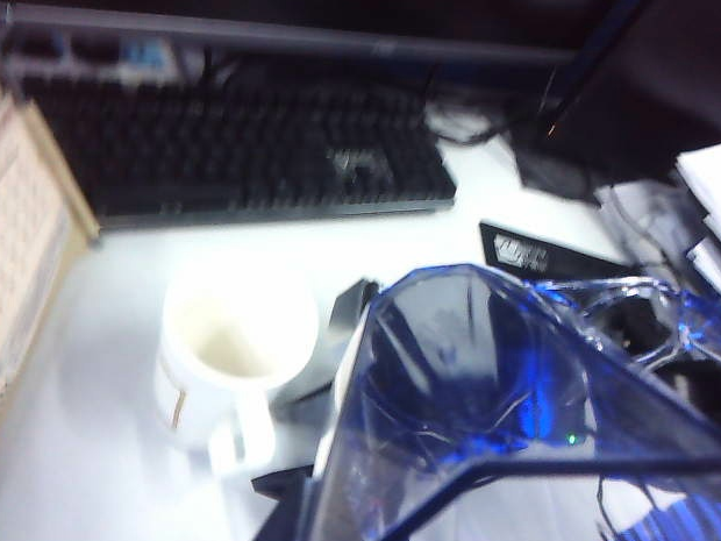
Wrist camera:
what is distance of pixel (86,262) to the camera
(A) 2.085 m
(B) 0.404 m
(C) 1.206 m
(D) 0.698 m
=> B
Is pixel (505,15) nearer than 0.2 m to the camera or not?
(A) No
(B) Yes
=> A
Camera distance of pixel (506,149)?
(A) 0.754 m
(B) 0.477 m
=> A
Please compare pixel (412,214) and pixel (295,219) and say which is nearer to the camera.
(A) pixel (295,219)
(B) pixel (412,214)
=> A
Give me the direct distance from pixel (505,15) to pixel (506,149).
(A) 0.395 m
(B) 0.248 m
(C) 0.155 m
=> B
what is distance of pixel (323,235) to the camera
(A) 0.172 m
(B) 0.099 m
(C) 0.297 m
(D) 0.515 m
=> D
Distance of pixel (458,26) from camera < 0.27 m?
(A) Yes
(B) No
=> B
